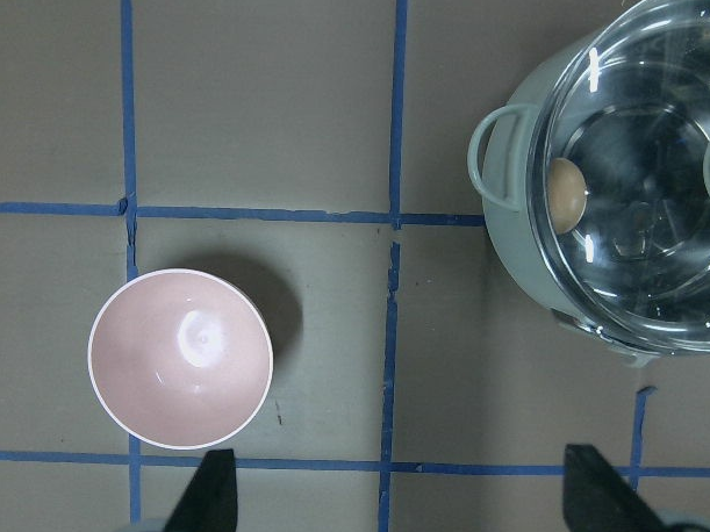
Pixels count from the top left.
Operator: How far does the camera sit from pixel <698, 498>? [metres]
Robot: The scene depth at pixel <698, 498> is 0.520 m.
Operator: Find the distance between pixel <478, 344> and pixel <586, 273>. [metres]
Robot: distance from pixel <478, 344> to pixel <586, 273> is roughly 0.115 m
Operator: Find the distance between pixel <698, 498> and pixel <661, 18>. [metres]
Robot: Taking depth into account, pixel <698, 498> and pixel <661, 18> are 0.445 m apart.
Operator: What is the distance between pixel <544, 335> and pixel <159, 339>, measured point to point? [metres]
Robot: Pixel <544, 335> and pixel <159, 339> sit about 0.352 m from each other.
Operator: Estimate the distance from the camera to pixel <544, 335>. [metres]
Robot: The range from the camera to pixel <544, 335> is 0.501 m.
Operator: depth of pixel <478, 344>
[metres]
Robot: Relative to the camera, pixel <478, 344> sits at a depth of 0.501 m.
